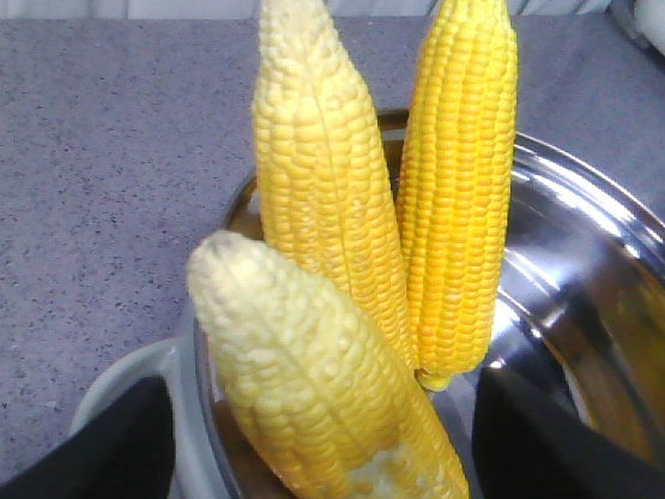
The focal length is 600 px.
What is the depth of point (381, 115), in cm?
25.0
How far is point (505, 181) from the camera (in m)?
0.241
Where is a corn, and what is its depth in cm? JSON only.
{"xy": [324, 396], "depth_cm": 13.9}
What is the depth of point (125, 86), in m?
0.428
